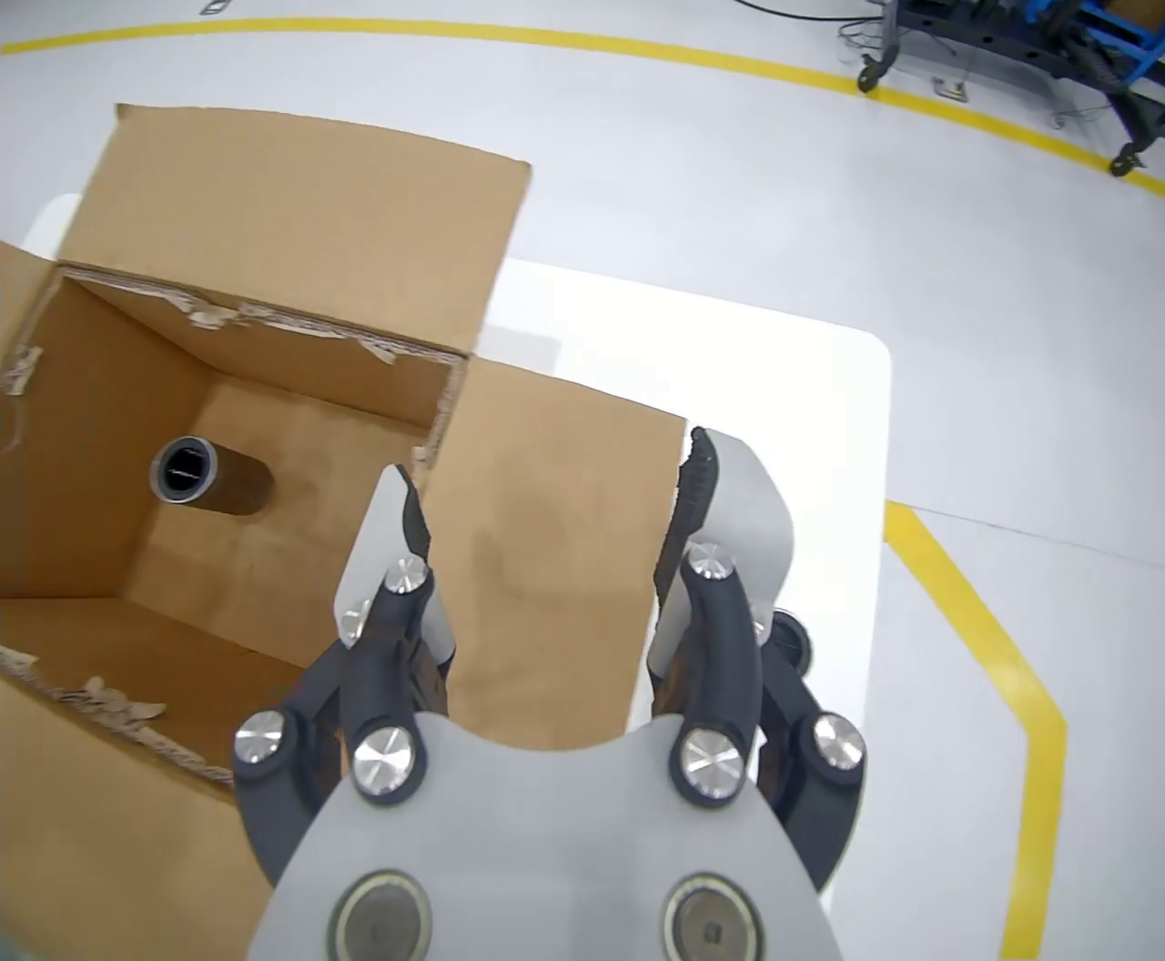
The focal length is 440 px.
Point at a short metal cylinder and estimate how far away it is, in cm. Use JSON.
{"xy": [192, 471], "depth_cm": 32.9}
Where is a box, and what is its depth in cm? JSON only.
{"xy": [280, 288], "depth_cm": 23.9}
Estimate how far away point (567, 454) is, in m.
0.217
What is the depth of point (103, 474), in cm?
31.7
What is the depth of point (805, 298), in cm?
111.9
